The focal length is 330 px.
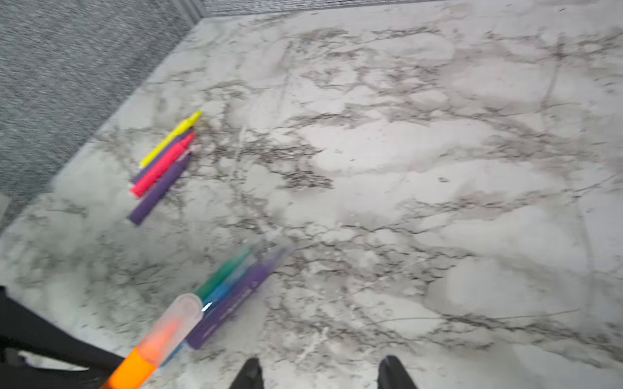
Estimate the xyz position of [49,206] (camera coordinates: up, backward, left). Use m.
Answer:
(-0.019, -0.563, 0.437)

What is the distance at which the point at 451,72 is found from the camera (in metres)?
0.374

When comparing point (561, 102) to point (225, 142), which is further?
point (225, 142)

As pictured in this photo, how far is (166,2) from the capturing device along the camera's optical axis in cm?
77.3

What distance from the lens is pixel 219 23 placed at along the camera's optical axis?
2.354ft

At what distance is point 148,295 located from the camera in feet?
1.210

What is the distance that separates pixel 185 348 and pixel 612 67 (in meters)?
0.473

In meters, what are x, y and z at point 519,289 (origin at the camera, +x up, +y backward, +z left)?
(-0.064, -0.231, -0.151)

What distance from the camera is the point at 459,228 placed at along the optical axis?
27.3 centimetres

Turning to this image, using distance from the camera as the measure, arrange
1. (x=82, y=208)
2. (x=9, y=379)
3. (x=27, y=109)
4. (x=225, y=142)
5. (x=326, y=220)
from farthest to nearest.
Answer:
(x=27, y=109)
(x=82, y=208)
(x=225, y=142)
(x=326, y=220)
(x=9, y=379)

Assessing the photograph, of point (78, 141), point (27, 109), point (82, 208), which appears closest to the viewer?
point (82, 208)

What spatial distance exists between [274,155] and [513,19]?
326 millimetres

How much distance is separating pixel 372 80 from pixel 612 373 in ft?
1.131

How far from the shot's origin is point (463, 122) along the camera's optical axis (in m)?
0.330

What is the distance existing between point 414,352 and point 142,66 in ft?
2.607

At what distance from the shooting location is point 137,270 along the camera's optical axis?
398 mm

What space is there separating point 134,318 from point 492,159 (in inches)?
15.53

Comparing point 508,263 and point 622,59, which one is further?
point 622,59

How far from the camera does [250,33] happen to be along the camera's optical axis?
2.076ft

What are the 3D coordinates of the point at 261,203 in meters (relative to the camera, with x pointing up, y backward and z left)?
(-0.010, -0.378, 0.057)

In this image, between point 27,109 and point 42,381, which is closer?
point 42,381

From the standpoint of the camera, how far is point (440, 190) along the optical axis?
0.298 m

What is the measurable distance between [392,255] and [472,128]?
0.147m
